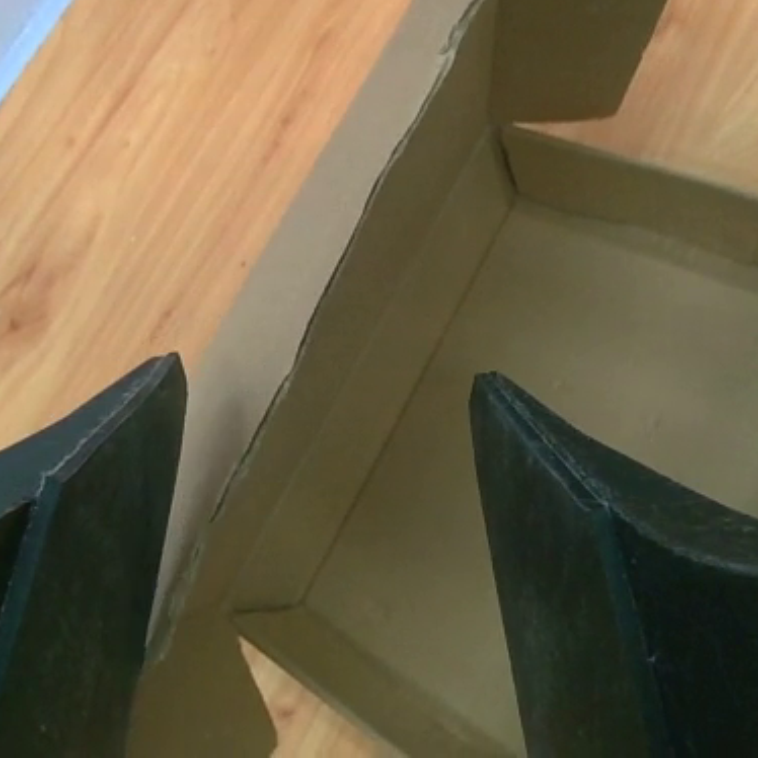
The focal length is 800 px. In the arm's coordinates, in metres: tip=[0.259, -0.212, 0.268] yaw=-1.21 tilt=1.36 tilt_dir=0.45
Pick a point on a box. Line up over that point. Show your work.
Box: pixel (712, 327)
Spot straight below the gripper: (541, 556)
Error right in the image: about 0.088 m
Error up in the image: about 0.098 m
Image right, in the arm's axes = (cos(yaw), sin(yaw)) = (cos(-1.21), sin(-1.21)) = (0.353, -0.936)
Image up, in the arm's axes = (-sin(yaw), cos(yaw)) = (0.936, 0.353)
Move = error right * image right + error up * image up = 0.088 * (0.353, -0.936) + 0.098 * (0.936, 0.353) = (0.123, -0.048) m
Target = tip + move = (0.259, -0.212) + (0.123, -0.048) = (0.382, -0.260) m
Length of the move = sqrt(0.123^2 + (-0.048)^2) = 0.132 m
Lined up already (within 0.02 m)? 0.132 >= 0.02, so no
